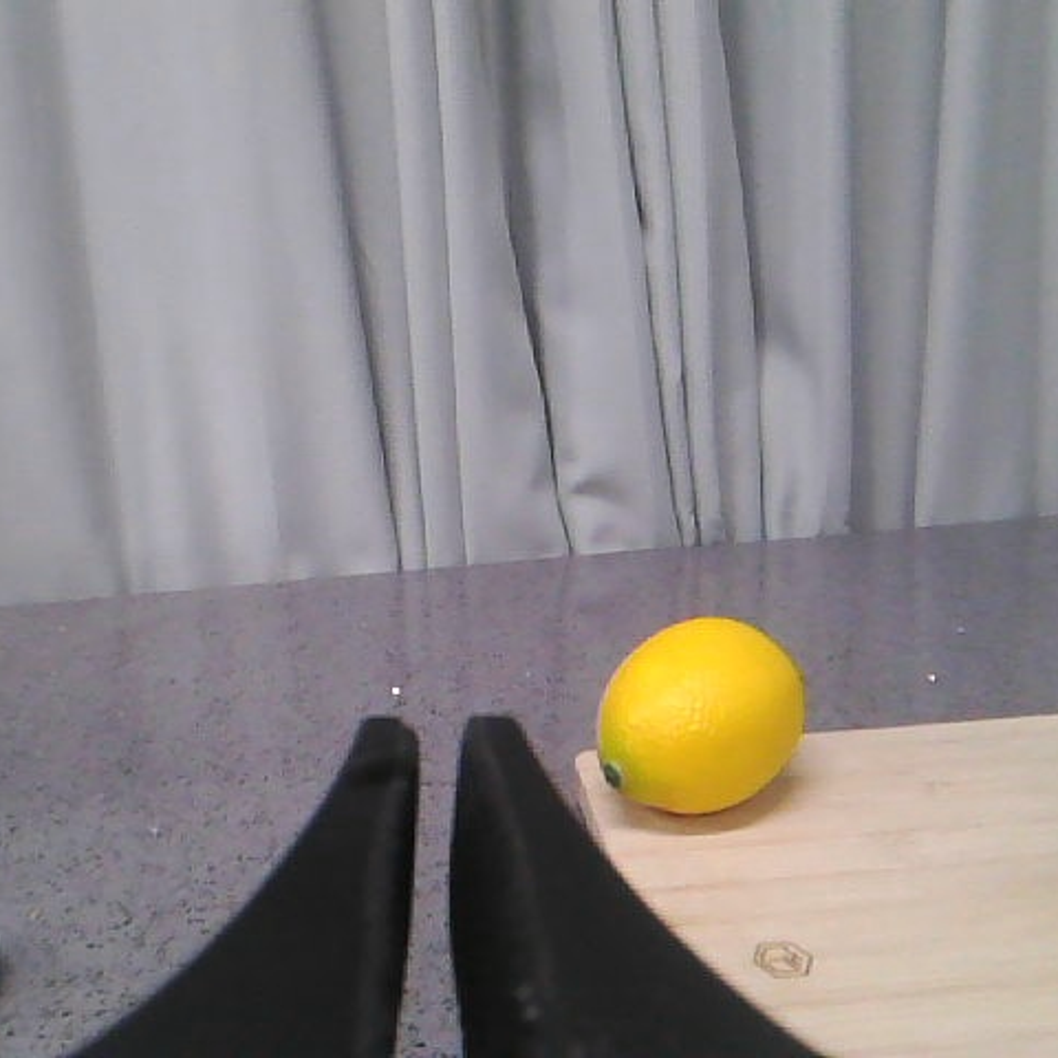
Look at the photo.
1. To slide the yellow lemon toward the centre of the photo, which side of it should I push, right or left?
right
2. The yellow lemon never gets reached by a sideways scan starting at the image centre if the scan goes which way, left or right?
left
